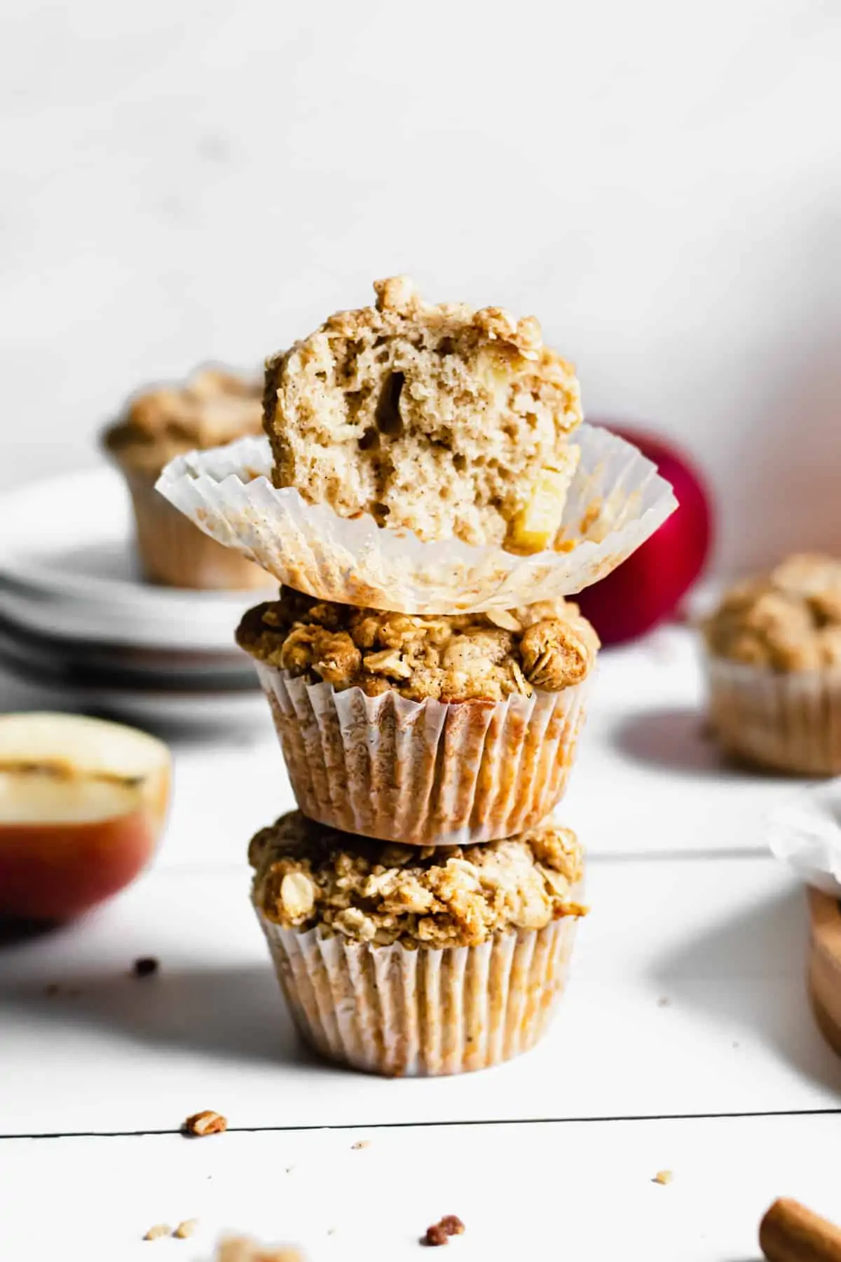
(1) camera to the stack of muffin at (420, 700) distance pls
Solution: 0.450 meters.
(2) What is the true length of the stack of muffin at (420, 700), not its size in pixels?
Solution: 0.154 meters.
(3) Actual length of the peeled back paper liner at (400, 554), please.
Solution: 0.094 meters.
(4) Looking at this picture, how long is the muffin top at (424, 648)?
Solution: 0.069 meters.
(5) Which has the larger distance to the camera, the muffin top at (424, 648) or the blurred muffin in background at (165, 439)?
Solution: The blurred muffin in background.
